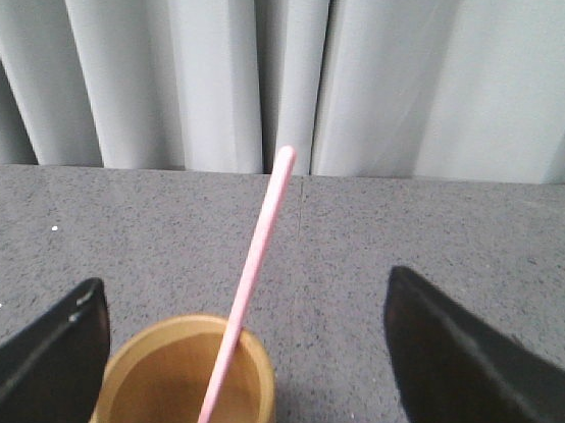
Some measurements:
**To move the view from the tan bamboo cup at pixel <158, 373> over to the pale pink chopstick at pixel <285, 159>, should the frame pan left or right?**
Right

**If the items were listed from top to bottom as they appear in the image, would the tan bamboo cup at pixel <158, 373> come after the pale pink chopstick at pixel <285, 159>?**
Yes

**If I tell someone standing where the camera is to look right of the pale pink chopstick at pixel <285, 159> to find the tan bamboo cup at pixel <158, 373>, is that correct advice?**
No

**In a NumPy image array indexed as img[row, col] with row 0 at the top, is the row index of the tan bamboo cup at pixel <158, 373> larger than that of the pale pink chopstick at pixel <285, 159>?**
Yes

